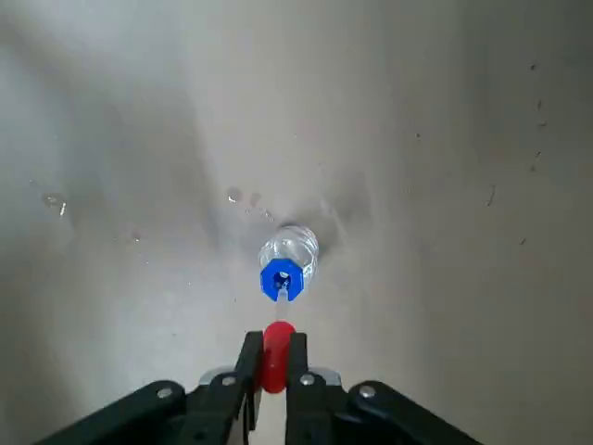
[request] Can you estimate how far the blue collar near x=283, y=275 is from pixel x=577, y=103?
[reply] 326 mm.
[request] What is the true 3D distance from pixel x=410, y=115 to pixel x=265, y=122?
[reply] 147 mm.
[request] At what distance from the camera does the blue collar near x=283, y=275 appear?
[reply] 296 mm.
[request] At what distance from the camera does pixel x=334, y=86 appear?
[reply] 359 mm.
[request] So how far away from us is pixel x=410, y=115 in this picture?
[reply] 357 mm.
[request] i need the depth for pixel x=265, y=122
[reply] 372 mm.
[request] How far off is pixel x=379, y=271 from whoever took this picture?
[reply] 389 mm.
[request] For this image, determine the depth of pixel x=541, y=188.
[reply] 359 mm.
